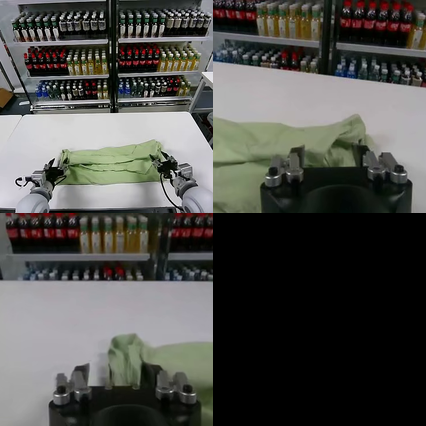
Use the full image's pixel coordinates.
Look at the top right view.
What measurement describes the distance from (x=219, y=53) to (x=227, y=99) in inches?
46.20

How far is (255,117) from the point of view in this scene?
389 mm

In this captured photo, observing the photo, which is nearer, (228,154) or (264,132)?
(228,154)

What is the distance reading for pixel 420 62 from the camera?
1343 mm

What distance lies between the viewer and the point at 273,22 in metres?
1.242

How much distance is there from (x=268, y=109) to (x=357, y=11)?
38.39 inches

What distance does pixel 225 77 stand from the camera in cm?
54.2

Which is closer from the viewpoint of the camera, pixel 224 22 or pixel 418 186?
pixel 418 186

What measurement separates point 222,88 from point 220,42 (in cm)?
139.0

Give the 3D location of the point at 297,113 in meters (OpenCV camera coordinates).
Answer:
(-0.047, 0.014, 0.406)

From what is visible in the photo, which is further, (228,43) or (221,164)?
(228,43)

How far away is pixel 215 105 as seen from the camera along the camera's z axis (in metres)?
0.420

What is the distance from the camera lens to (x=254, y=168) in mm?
284

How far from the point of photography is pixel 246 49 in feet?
4.958

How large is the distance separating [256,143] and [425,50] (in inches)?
45.47

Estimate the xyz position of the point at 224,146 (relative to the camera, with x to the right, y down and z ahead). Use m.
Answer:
(-0.155, 0.065, 0.316)

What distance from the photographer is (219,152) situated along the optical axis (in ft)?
0.997

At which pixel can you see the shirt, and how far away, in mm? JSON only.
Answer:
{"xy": [219, 150], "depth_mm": 307}
